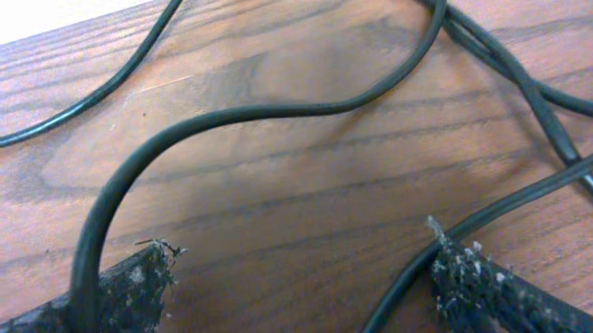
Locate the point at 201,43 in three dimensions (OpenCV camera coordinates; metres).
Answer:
(-0.045, -0.060, 0.146)

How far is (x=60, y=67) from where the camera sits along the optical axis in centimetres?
14.9

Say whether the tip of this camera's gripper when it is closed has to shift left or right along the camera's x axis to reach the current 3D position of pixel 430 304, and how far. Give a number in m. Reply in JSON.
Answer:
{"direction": "right", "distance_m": 0.042}

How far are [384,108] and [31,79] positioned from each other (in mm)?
169

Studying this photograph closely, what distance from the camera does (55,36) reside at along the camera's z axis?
15.9 centimetres

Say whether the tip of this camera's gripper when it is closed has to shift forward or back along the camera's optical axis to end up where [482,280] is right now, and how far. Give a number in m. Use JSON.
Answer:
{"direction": "back", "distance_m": 0.022}

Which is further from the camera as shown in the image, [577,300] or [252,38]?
[252,38]

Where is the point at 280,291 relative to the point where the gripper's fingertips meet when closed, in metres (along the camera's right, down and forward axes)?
(-0.004, 0.007, 0.003)

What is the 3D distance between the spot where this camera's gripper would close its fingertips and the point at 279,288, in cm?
0.8

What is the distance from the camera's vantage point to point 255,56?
0.456 feet

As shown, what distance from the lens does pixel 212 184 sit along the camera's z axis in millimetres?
115

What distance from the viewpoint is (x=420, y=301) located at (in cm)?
9.3

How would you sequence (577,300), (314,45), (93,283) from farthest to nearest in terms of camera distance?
(314,45), (577,300), (93,283)

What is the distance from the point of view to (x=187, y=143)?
0.406ft

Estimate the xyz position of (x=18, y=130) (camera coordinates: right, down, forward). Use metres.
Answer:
(-0.125, -0.016, 0.135)

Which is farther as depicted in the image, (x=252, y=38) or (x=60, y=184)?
(x=252, y=38)

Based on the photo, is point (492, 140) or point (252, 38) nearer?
point (492, 140)

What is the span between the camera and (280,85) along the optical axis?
0.430ft

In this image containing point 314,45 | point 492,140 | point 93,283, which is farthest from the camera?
point 314,45

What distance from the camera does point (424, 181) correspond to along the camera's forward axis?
0.354 feet

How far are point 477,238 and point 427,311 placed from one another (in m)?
0.03

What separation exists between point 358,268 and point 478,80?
9.1 centimetres

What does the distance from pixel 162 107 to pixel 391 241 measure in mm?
109

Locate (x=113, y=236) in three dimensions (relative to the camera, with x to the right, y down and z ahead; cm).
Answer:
(-6.7, 2.7, 11.1)

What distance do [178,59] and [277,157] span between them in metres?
0.07

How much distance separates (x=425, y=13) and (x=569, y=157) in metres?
0.09

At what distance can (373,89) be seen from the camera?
0.402 feet
